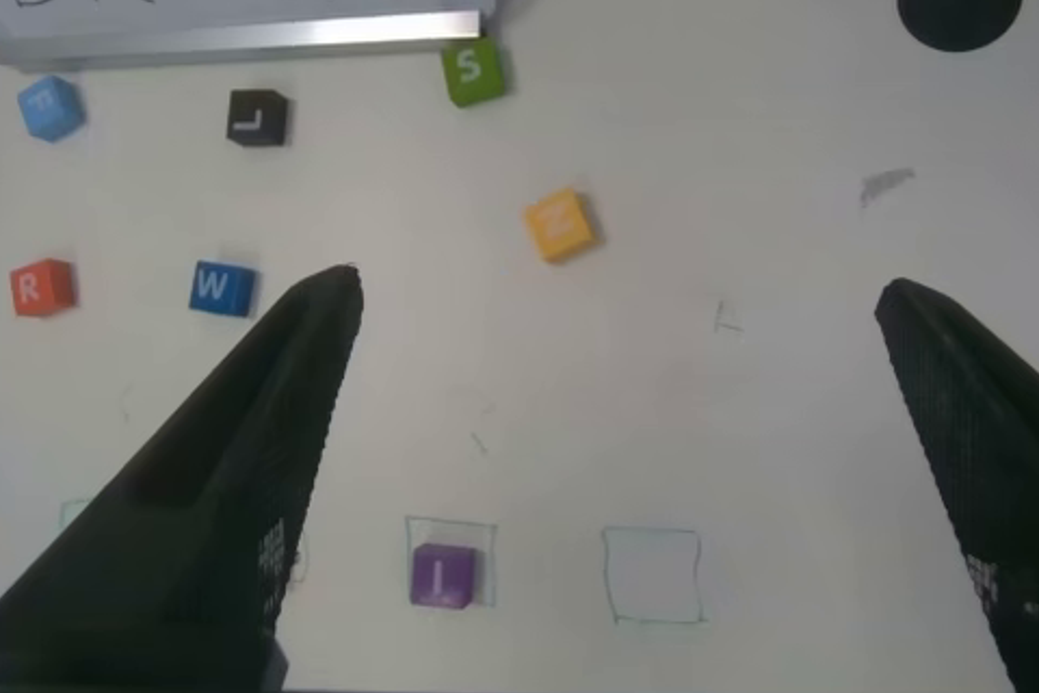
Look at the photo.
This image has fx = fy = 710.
- Is the green square's pixel column index in the image lower than the block @ (53, 109)'s?
- No.
- Listing them right to left as the camera sees them, which should I name first, the block @ (53, 109) or the green square?
- The green square.
